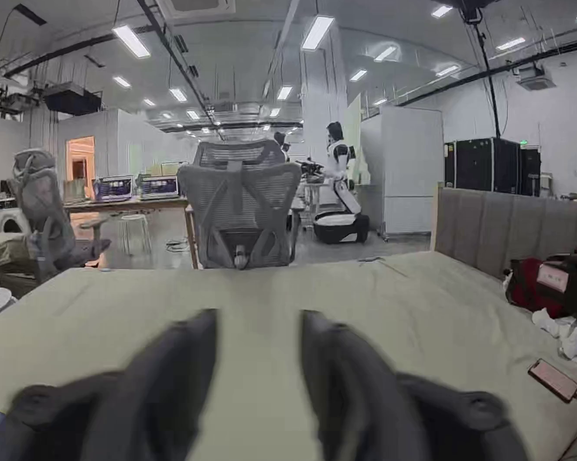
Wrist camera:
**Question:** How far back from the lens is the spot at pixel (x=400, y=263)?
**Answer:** 45.0 inches.

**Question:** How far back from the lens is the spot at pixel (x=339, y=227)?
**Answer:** 119.6 inches.

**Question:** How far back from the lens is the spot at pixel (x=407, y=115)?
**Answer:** 113.6 inches.

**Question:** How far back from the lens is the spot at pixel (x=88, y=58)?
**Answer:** 160.3 inches.

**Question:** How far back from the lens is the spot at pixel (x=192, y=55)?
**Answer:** 221.2 inches.

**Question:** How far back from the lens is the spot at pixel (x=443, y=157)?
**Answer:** 119.5 inches.

